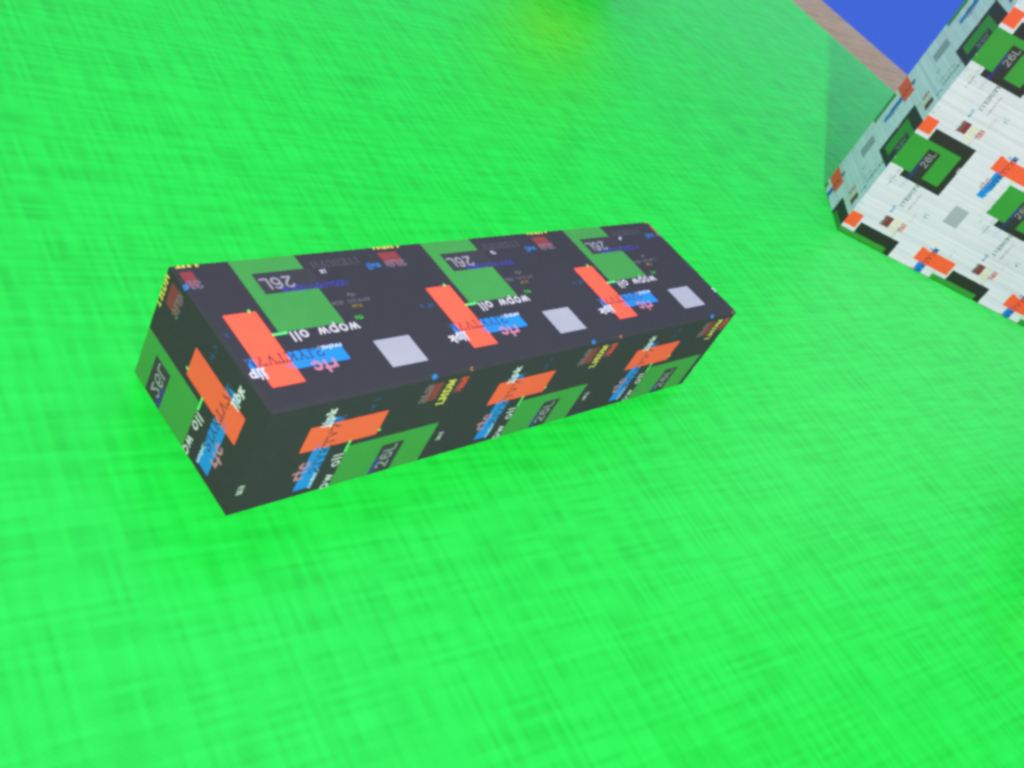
Comparing the box at (412, 350) with the surface at (935, 240), the nearer to the camera is the box at (412, 350).
The depth of the surface at (650, 268) is 0.356 meters.
The distance between the lens and the surface at (595, 415) is 0.346 meters.
As far as I can tell, the surface at (185, 387) is 0.252 meters from the camera.
In this image, the depth of the surface at (404, 315) is roughly 0.274 meters.
Measured from the camera, the surface at (983, 743) is 0.316 meters away.
The surface at (487, 415) has a depth from the camera of 0.298 meters.
